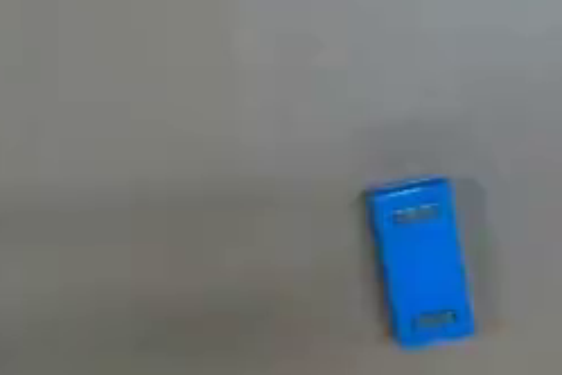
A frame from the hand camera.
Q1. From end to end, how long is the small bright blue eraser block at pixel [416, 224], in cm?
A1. 10.8 centimetres

